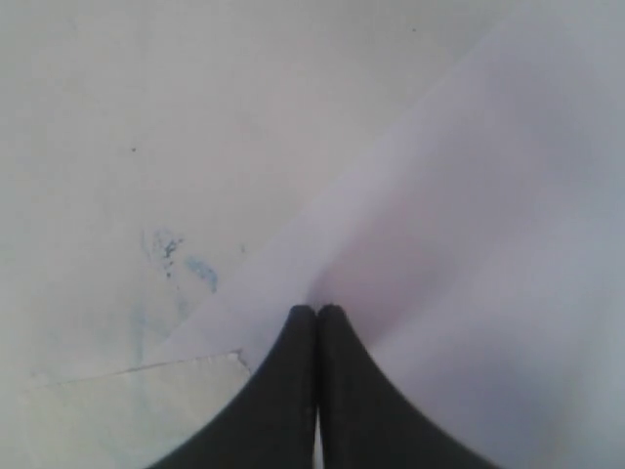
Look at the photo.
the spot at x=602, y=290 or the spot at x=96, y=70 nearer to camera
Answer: the spot at x=96, y=70
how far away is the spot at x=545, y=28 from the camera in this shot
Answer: 12.6cm
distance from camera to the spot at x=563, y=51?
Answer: 12.7cm
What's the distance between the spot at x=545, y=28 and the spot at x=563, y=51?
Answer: 0.8cm
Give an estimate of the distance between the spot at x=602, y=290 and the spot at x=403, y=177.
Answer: 6.4cm
